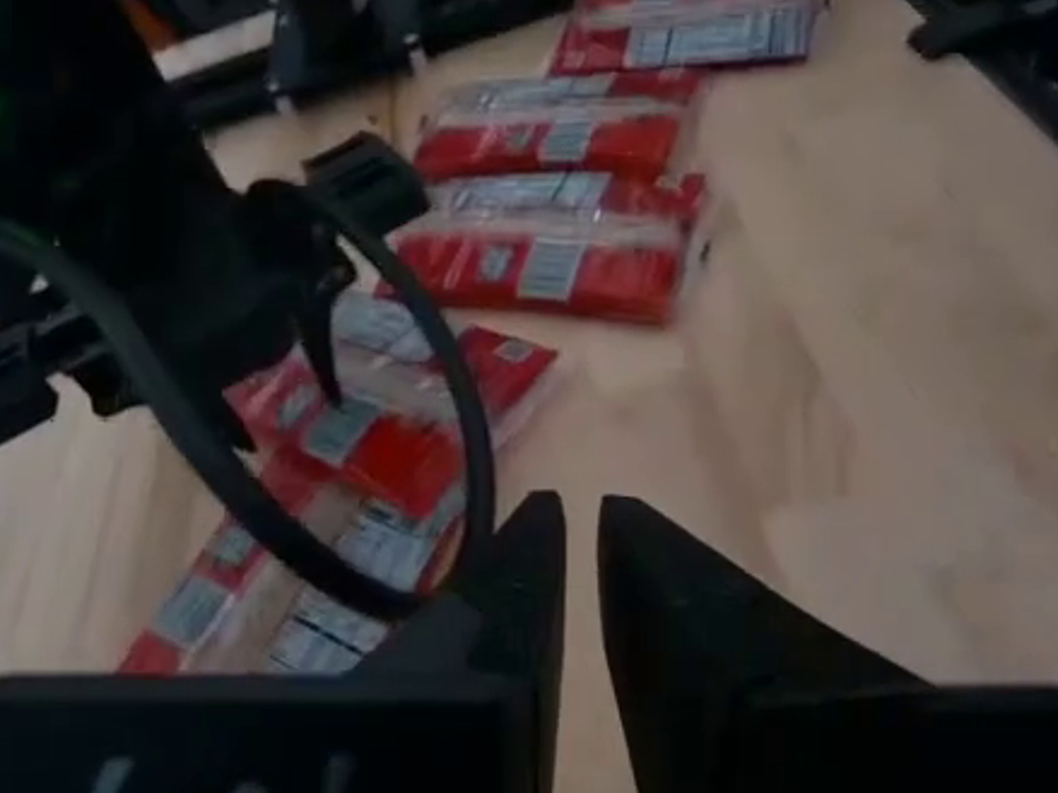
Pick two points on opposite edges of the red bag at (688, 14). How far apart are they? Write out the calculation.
Physical size: about 15.9 cm
Edges: (569, 21), (817, 8)
Size in the image = sqrt((817 - 569)^2 + (21 - 8)^2) = 248 px
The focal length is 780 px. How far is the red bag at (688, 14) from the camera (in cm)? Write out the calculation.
Distance from the camera = focal length * physical size / size in the image = 780 * 15.9 / 248 = 50.0 cm
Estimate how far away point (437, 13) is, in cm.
57.2
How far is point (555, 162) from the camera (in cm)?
43.6
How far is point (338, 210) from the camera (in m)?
0.273
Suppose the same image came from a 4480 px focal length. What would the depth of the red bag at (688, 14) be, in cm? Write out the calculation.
Distance from the camera = focal length * physical size / size in the image = 4480 * 15.9 / 248 = 287.2 cm
